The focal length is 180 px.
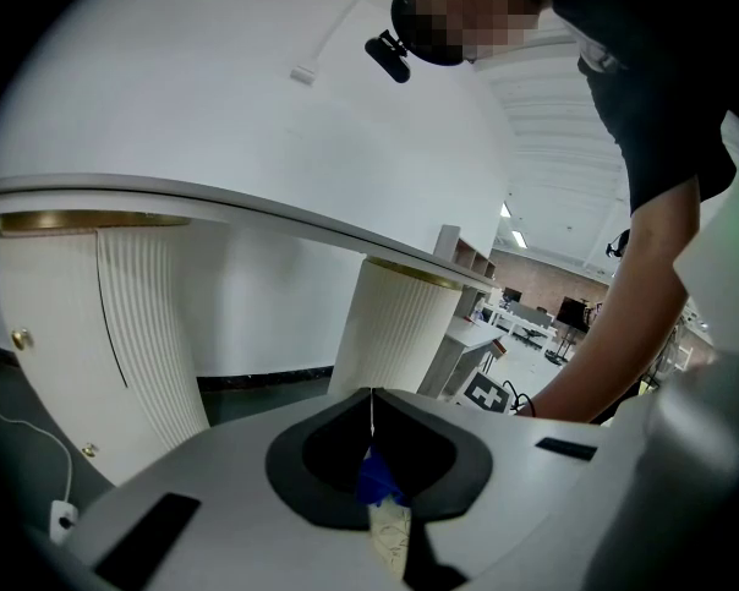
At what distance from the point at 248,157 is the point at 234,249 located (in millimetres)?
316

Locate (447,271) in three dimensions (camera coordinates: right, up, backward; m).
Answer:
(0.137, 0.044, -0.312)

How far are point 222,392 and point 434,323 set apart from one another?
0.937m

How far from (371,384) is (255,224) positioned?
0.452 meters

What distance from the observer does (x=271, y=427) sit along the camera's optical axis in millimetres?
61

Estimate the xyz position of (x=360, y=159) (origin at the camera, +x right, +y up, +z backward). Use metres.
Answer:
(-0.038, 0.566, -0.670)

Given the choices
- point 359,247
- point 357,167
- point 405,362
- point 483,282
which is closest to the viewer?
point 359,247

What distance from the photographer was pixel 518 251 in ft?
13.229

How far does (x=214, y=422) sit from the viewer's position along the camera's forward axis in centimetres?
50.6

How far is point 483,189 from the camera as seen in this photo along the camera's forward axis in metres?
1.243

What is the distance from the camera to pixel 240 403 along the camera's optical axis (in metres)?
0.647

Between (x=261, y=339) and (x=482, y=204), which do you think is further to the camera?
(x=482, y=204)

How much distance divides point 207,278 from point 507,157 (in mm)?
2489

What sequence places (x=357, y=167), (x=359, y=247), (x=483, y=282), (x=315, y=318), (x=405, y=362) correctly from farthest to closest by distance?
(x=315, y=318)
(x=357, y=167)
(x=405, y=362)
(x=483, y=282)
(x=359, y=247)

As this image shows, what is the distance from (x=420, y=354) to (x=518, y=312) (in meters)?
3.509

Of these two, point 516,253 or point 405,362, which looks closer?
point 405,362

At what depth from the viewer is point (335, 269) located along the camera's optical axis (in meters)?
0.809

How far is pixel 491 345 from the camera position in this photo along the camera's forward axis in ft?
4.590

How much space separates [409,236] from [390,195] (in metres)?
0.246

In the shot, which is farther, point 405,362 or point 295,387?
point 295,387

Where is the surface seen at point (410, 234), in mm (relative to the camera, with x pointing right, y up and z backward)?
(221, 332, -961)

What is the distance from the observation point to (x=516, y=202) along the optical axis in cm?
257.9

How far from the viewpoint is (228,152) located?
41.9 cm
